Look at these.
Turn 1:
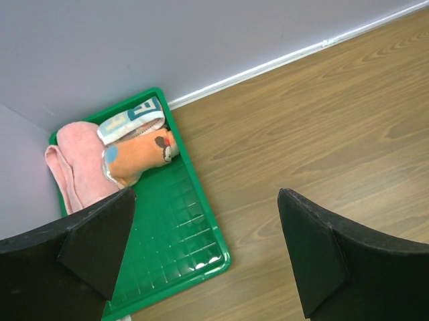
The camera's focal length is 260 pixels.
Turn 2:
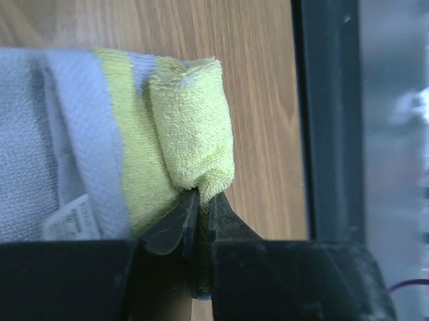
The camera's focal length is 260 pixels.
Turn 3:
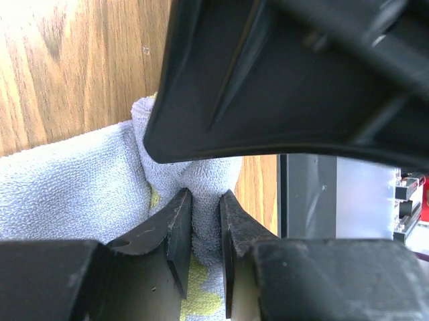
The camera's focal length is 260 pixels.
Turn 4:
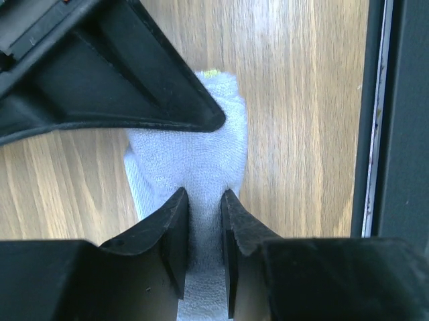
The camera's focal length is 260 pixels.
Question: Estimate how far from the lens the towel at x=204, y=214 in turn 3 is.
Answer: About 5.1 inches

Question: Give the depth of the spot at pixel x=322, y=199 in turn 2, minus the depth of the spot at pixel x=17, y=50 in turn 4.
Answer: 6.9 inches

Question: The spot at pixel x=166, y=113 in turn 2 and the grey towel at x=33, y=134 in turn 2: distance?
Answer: About 2.0 inches

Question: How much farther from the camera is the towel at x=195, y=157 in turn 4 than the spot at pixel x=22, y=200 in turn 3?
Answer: 1.3 inches

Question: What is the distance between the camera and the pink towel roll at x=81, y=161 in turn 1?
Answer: About 18.5 inches

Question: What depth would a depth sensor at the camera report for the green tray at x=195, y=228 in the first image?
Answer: About 18.7 inches

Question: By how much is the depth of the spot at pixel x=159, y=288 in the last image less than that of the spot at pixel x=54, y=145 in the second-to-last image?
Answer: 1.5 inches

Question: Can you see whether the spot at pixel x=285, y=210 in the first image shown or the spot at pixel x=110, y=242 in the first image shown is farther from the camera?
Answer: The spot at pixel x=285, y=210 in the first image shown

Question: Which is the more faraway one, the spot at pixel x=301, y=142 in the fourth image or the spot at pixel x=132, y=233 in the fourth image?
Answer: The spot at pixel x=301, y=142 in the fourth image

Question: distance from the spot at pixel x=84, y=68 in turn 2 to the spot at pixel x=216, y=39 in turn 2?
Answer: About 3.7 inches

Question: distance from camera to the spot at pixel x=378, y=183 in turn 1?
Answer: About 18.1 inches

